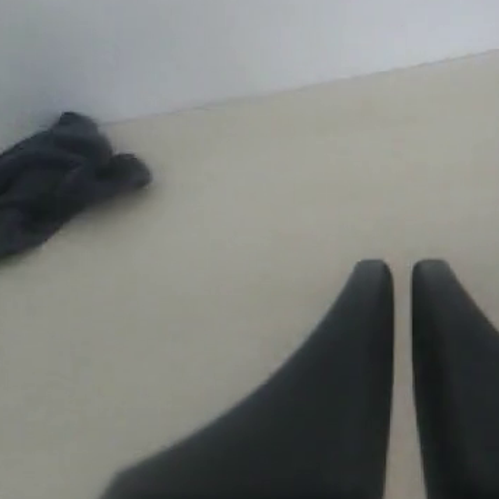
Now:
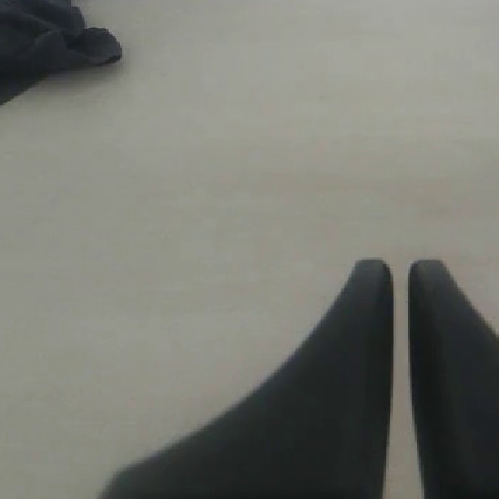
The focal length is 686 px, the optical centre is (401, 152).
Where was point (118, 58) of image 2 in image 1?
[146, 182]
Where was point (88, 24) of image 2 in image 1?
[116, 151]
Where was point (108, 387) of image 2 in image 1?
out of view
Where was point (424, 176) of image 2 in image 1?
[461, 267]
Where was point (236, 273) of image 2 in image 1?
hidden
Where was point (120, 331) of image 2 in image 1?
hidden
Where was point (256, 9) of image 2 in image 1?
[275, 110]
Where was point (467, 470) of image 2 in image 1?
on the gripper
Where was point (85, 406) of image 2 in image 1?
out of view
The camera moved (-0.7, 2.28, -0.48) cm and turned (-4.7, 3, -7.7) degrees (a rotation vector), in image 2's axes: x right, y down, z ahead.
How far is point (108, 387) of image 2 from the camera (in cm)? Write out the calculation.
Match in image 1: out of view, so can't triangulate
Depth ~ 30.1 cm
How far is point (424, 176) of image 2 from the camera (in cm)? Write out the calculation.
Match in image 1: (461, 267)
Lens distortion: small
Without the rotation = (461, 267) rotated by (4.7, -3, 7.7) degrees = (413, 214)
Disparity in y = 214 - 176 = 38 px
Pixels from centre = 214 - 152 = 62 px
Depth = (focal length * move down - pixels from centre * move ahead) / disparity = (686 * 2.28 - 62 * (-0.48)) / 38 = (1564.08 - (-29.76)) / 38 = 1593.84 / 38 = 41.9 cm
